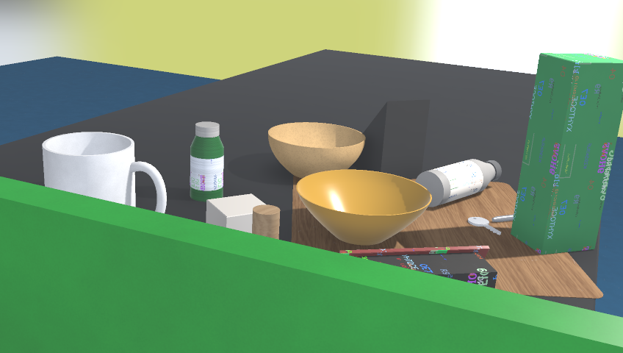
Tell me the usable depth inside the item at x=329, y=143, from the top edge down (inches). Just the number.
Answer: 2
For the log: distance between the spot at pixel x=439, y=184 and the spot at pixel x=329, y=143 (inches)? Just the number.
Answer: 9
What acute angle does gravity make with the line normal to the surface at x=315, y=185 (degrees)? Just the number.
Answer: 56
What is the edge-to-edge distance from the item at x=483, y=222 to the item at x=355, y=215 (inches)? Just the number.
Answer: 4
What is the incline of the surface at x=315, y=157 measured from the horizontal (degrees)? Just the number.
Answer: 73
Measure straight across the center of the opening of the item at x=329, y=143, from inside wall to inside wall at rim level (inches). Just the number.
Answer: 5
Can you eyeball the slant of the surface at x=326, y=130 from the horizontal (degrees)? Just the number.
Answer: 79
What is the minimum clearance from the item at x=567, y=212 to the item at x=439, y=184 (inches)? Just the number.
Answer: 4
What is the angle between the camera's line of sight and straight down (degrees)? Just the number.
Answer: 72
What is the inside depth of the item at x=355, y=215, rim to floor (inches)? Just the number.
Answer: 2
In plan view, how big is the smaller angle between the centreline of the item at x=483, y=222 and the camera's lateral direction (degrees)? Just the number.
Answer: 55
